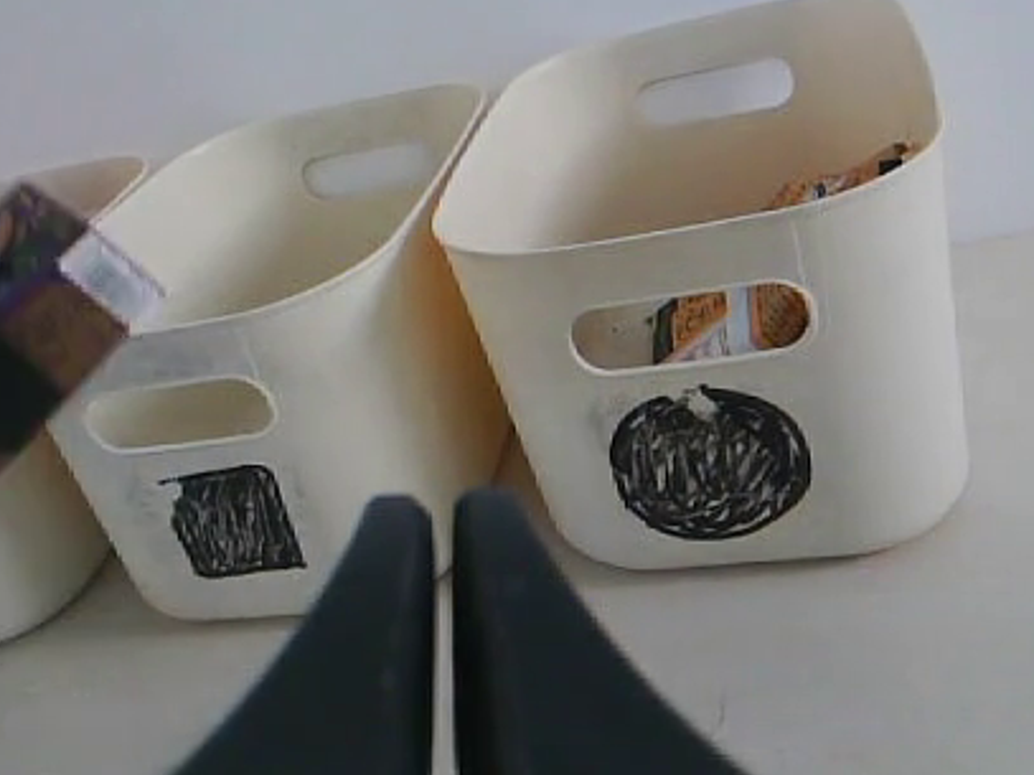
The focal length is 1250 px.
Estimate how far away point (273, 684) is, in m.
0.08
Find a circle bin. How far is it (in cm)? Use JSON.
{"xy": [590, 214], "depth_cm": 63.4}
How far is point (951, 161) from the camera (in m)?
0.62
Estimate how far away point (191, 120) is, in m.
0.69
